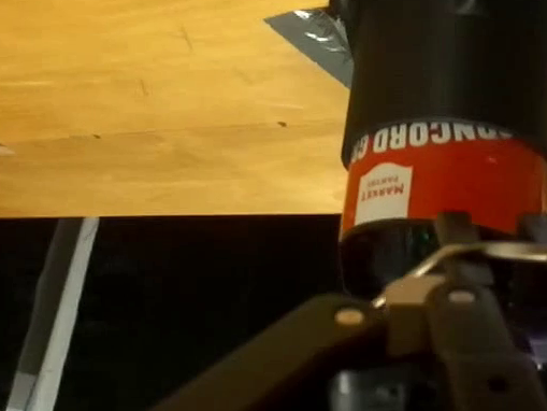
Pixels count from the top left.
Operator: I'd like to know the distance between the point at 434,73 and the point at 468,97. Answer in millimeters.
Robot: 14 millimeters
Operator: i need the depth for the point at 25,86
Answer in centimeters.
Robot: 45.5 centimeters
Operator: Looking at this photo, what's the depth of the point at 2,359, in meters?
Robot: 0.962 meters
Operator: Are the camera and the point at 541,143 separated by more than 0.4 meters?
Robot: no
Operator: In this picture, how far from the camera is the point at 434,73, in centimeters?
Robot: 25.6 centimeters
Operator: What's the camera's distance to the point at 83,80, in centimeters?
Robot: 43.5 centimeters
